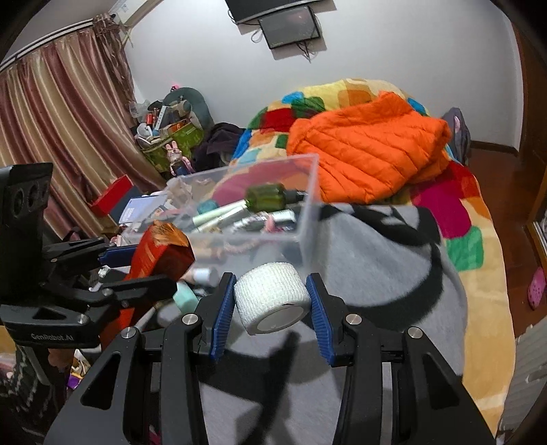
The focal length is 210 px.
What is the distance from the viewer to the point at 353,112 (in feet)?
1.640

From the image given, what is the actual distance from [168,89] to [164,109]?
0.291m

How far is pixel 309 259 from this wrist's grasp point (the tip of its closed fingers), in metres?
0.088

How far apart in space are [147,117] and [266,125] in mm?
1641

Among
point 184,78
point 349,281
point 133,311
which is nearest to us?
point 133,311

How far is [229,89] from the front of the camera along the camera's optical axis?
1539 millimetres

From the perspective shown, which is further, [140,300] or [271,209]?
[271,209]

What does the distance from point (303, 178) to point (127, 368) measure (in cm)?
29.1

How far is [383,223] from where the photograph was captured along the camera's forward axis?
0.216 metres

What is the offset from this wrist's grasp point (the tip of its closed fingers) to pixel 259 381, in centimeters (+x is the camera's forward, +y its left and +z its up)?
(1.2, 0.9, -9.1)

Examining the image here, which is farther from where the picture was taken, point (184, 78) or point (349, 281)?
point (184, 78)

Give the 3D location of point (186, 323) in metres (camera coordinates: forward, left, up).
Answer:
(0.073, 0.033, -0.038)

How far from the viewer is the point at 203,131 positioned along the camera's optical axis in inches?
68.52

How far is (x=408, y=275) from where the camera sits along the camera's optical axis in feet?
0.567

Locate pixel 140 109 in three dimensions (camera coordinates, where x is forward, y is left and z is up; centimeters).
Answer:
(162.1, 132.1, 121.3)

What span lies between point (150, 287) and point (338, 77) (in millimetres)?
1745

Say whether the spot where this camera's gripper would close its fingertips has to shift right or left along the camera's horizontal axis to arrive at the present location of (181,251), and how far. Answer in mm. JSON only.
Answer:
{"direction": "left", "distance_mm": 61}

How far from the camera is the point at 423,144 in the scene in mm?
343

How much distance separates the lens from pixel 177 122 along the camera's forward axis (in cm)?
161.5

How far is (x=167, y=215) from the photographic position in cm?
33.7

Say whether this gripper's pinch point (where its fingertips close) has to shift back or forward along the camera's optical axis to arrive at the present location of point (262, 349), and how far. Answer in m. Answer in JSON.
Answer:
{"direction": "forward", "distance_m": 0.036}

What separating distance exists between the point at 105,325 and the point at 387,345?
143 millimetres

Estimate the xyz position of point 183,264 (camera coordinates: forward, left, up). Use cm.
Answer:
(14.0, 6.1, -2.6)

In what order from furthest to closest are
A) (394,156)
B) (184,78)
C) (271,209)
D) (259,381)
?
1. (184,78)
2. (394,156)
3. (271,209)
4. (259,381)

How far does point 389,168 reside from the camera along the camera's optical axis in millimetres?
373

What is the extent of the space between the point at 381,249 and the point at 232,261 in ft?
0.512

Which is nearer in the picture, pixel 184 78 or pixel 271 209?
pixel 271 209
